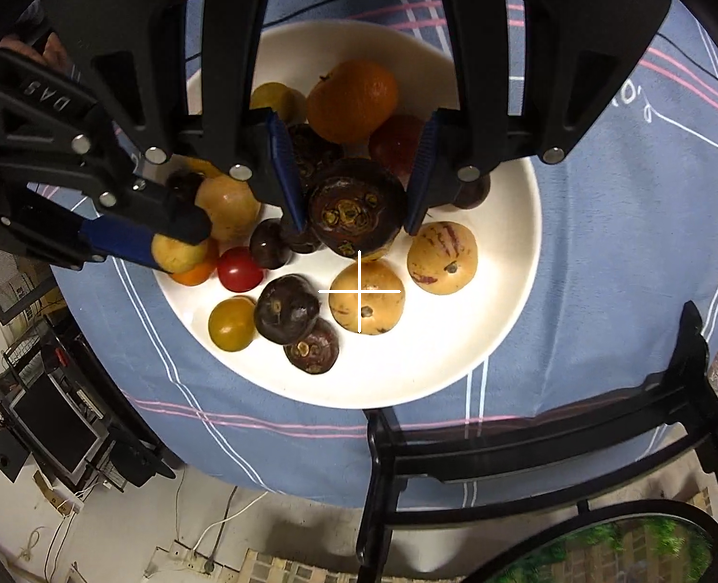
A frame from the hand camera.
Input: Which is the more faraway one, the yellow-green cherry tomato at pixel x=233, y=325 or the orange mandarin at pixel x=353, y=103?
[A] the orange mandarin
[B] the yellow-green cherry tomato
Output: B
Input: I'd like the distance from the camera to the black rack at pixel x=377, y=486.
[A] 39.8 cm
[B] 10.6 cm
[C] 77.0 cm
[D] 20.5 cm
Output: D
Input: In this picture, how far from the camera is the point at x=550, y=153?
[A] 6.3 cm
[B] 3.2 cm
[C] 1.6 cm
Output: A
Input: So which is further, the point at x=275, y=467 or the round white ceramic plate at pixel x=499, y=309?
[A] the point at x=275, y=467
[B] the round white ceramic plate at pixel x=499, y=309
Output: A
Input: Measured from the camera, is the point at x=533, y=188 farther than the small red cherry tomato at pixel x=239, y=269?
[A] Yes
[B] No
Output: B
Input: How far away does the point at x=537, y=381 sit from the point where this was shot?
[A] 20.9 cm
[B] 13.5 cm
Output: A
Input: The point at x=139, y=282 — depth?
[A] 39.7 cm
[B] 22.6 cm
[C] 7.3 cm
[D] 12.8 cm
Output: B
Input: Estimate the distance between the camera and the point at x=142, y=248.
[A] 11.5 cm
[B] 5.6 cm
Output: A
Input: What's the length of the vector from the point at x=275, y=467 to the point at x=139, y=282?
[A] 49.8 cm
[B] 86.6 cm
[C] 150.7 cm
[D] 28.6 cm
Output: D
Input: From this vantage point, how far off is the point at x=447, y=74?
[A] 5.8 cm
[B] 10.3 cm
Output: B
